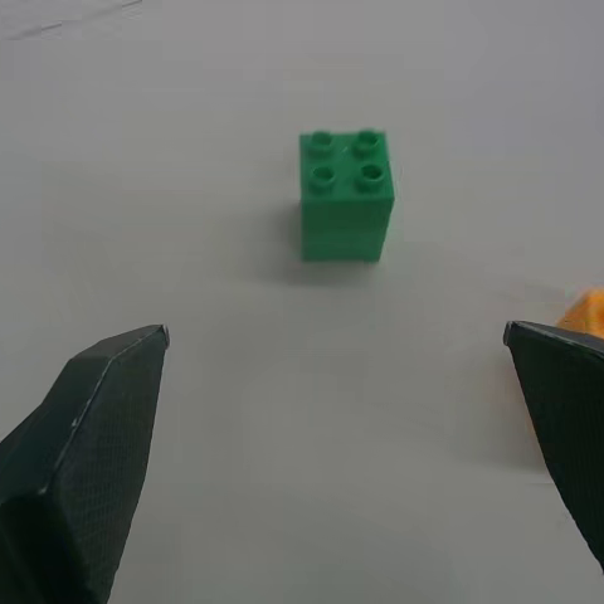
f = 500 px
Q: For my lab report, what is the width of the green cube near (x=346, y=194)? A rough figure will do.
A: 3 centimeters
Q: distance camera the green cube near (x=346, y=194)
A) 15 centimeters
B) 10 centimeters
C) 5 centimeters
D) 7 centimeters
A: A) 15 centimeters
Q: Roughly how long would you say the green cube near (x=346, y=194) is?
A) 4 centimeters
B) 8 centimeters
A: A) 4 centimeters
